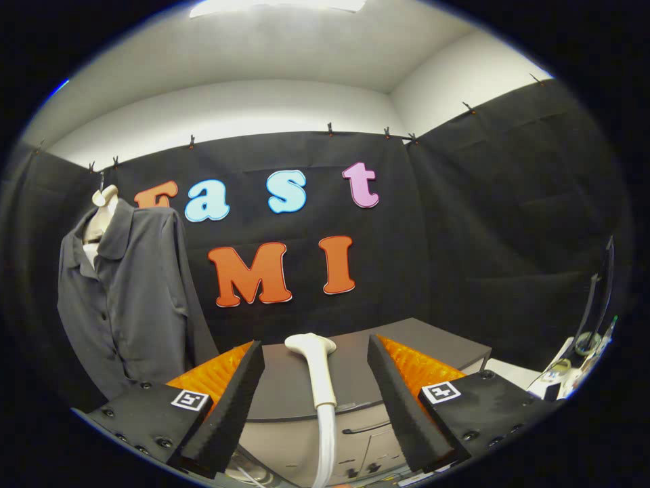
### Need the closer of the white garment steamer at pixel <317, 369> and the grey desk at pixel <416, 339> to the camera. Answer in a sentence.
In the depth comparison of the white garment steamer at pixel <317, 369> and the grey desk at pixel <416, 339>, the closer one is the white garment steamer.

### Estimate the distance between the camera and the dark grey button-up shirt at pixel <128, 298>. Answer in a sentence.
The range from the camera to the dark grey button-up shirt at pixel <128, 298> is 0.319 metres.

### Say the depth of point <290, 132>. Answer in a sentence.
The distance from the camera to point <290, 132> is 1.176 metres.

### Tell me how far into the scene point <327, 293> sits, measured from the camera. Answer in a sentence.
From the lens, point <327, 293> is about 1.142 metres away.

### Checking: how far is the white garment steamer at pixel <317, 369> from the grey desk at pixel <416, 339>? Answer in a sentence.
Taking depth into account, the white garment steamer at pixel <317, 369> and the grey desk at pixel <416, 339> are 0.305 metres apart.

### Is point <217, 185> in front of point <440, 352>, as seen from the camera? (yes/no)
no

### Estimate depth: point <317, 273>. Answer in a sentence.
The distance from the camera to point <317, 273> is 1.139 metres.

